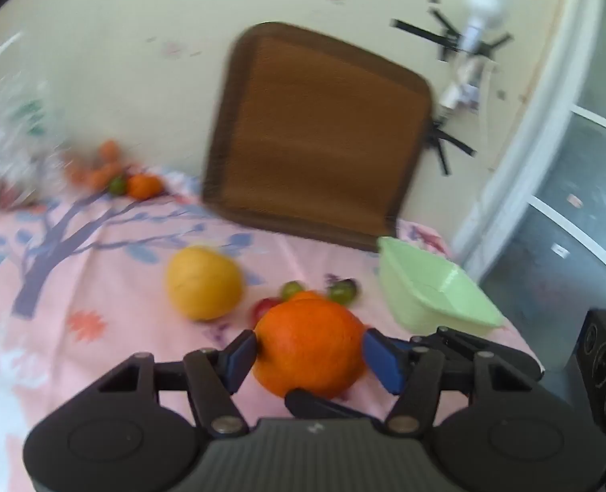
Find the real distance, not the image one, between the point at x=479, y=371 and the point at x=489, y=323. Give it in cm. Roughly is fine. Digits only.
31
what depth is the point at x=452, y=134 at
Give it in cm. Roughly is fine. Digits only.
56
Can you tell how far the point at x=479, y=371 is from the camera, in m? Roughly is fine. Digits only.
0.07
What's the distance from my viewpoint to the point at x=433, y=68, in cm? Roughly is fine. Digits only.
47
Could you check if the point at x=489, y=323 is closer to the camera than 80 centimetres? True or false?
true
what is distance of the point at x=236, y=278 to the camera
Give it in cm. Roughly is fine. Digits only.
22
